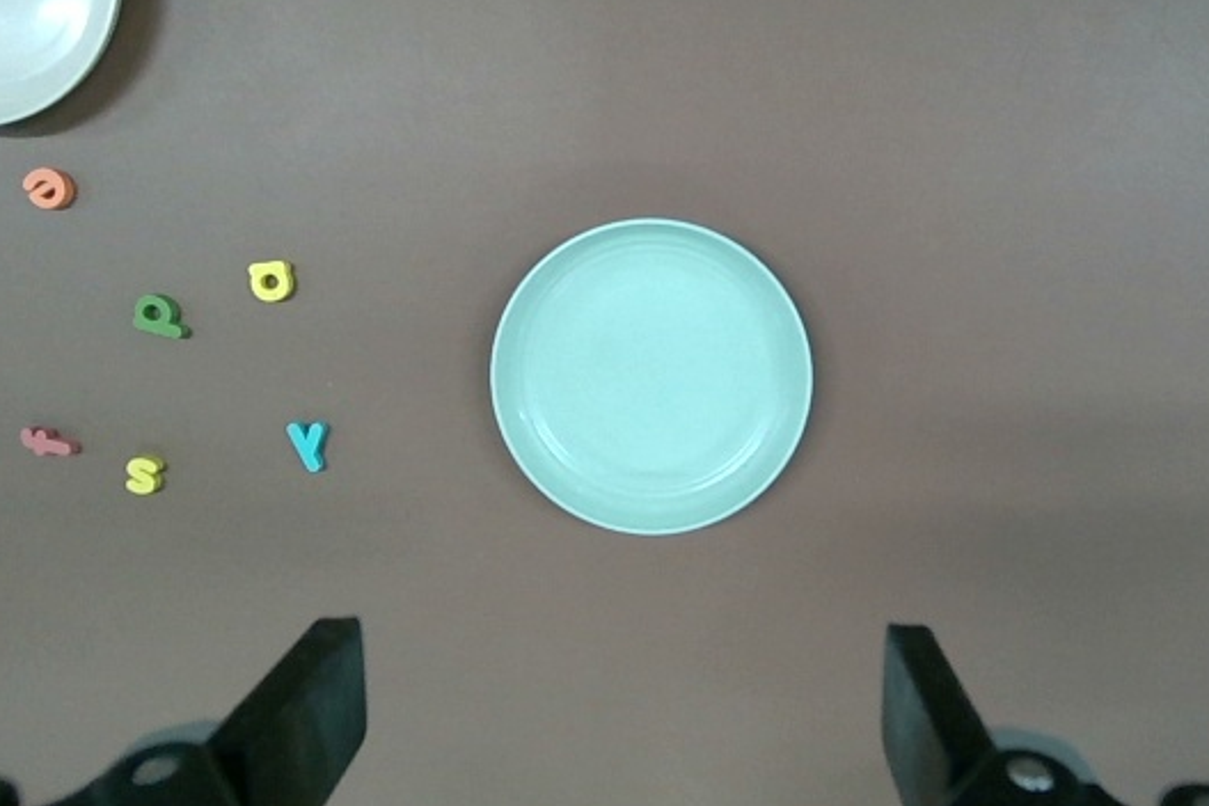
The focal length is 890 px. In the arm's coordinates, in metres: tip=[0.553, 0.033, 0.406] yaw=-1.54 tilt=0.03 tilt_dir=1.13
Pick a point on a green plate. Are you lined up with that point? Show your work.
Green plate: pixel (651, 358)
Spot straight below the gripper: (686, 351)
Offset right in the image ≈ -0.023 m
Offset up in the image ≈ -0.004 m
Image right, in the arm's axes = (cos(yaw), sin(yaw)) = (cos(-1.54), sin(-1.54)) = (0.031, -1.000)
Image up, in the arm's axes = (-sin(yaw), cos(yaw)) = (1.000, 0.031)
Move = offset right · image right + offset up · image up = -0.023 · (0.031, -1.000) + (-0.004) · (1.000, 0.031) = (-0.005, 0.023) m
New position = tip + move = (0.553, 0.033) + (-0.005, 0.023) = (0.548, 0.056) m
Length of the move = √((-0.005)² + 0.023²) = 0.024 m
Lined up (within 0.02 m)? 0.024 ≥ 0.02, so no
